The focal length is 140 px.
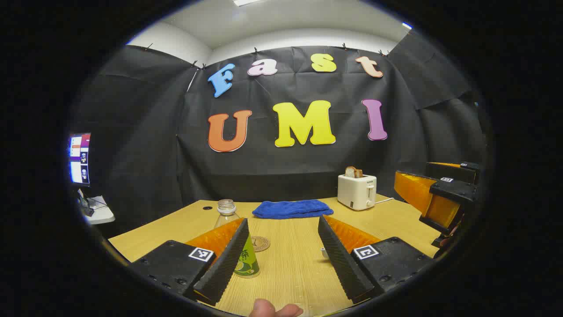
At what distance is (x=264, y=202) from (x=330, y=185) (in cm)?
36.1

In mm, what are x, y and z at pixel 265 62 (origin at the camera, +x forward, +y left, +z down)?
(841, 128, -886)

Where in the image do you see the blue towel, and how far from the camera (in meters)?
(292,208), 0.553 meters

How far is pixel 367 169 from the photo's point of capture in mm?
703

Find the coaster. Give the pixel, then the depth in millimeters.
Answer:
(260, 242), 321 millimeters

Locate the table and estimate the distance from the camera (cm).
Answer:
(290,259), 24.4 cm

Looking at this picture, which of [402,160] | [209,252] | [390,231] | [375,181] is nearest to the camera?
[209,252]

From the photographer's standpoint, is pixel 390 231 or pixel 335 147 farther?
pixel 335 147

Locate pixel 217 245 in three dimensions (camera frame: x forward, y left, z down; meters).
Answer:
(0.085, 0.051, 0.075)

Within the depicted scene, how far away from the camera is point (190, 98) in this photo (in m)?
0.838

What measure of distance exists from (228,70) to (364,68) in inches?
42.68

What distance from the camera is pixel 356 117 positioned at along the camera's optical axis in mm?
703

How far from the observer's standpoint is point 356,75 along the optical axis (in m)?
0.707

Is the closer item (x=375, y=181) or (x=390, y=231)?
(x=390, y=231)

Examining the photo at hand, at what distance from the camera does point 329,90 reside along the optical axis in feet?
2.442

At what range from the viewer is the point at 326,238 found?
11.2cm

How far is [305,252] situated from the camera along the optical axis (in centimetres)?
26.8

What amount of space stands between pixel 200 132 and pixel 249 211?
0.652 m

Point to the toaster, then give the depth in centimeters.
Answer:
[357, 191], 47.3 centimeters

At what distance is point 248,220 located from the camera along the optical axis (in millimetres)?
488

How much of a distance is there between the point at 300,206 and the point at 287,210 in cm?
5.9

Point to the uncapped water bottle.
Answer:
[248, 262]
